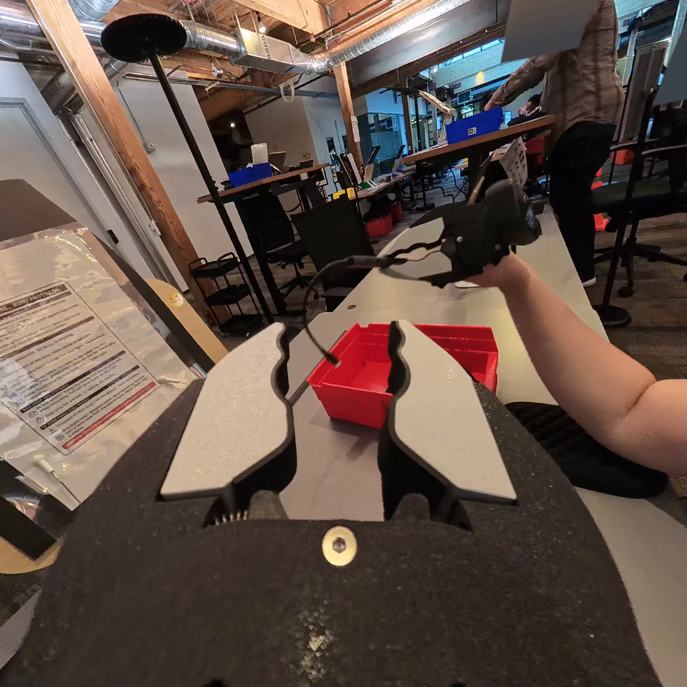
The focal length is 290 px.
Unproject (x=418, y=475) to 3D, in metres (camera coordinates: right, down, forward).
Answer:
(0.017, 0.031, 0.067)

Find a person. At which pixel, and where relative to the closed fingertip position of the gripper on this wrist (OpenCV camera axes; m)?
[580, 122], offset (1.281, -1.185, 1.415)

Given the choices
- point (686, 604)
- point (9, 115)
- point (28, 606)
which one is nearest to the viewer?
point (686, 604)

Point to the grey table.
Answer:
(483, 304)

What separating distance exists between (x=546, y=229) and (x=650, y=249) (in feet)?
4.232

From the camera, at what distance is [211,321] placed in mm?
3198

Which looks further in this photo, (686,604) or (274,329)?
(686,604)

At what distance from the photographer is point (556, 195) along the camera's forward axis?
1.773 meters

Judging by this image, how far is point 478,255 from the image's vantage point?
0.336 meters

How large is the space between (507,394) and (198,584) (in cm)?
57.3

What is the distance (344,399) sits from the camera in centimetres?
50.1

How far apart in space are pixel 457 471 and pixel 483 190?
3.051m

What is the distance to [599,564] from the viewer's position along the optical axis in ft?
0.167

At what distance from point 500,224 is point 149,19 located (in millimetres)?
2047

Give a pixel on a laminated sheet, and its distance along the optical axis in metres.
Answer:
(70, 368), 0.355 metres

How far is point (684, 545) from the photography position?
0.968 feet

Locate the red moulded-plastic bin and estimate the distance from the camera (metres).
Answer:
[356, 394], 0.474 metres

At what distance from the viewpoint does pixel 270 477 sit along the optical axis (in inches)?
2.71

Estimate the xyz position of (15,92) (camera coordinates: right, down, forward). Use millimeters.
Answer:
(-3051, -2335, 2685)

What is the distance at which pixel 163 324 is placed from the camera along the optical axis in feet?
1.464

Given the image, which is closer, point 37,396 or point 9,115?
point 37,396

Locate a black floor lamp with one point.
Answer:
(143, 35)
